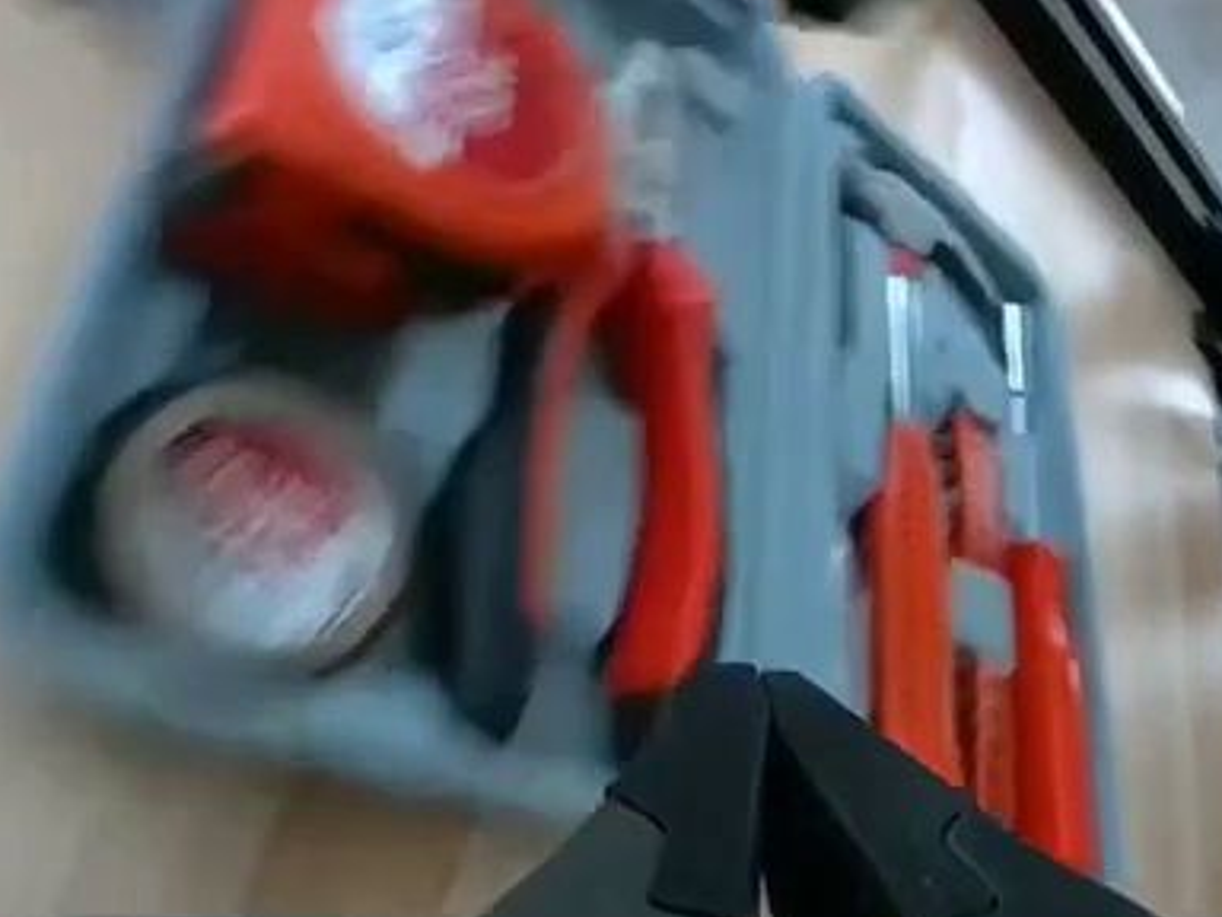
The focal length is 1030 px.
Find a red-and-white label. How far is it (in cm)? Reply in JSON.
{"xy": [240, 514], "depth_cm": 13.9}
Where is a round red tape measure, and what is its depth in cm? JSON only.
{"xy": [418, 90], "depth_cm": 15.0}
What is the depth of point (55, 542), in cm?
12.8
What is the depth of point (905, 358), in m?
0.26
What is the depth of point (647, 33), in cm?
24.7
